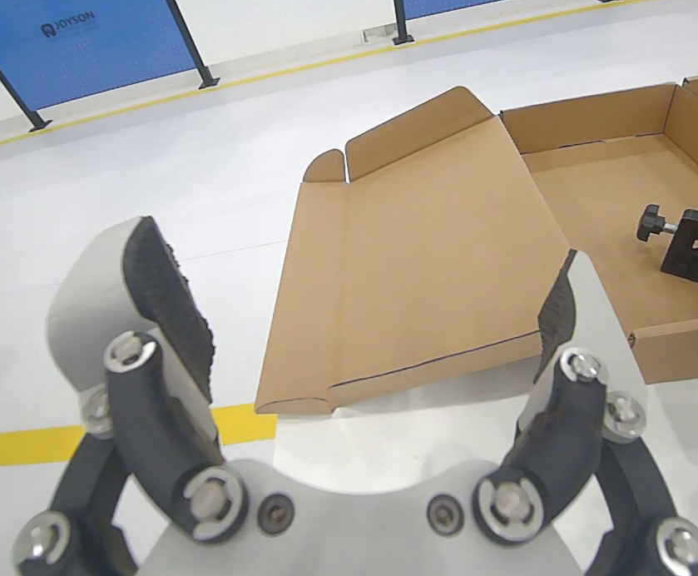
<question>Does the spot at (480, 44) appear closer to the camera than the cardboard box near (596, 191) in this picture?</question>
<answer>no</answer>
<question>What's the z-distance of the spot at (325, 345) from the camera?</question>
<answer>It's roughly 35.8 centimeters from the lens.</answer>
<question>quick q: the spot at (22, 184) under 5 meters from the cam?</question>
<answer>yes</answer>
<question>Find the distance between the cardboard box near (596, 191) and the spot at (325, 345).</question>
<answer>Best guess: 33.2 centimeters.</answer>
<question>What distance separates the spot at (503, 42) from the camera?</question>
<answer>It's roughly 210.9 centimeters from the lens.</answer>
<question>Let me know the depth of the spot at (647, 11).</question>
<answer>Looks like 202.6 centimeters.</answer>
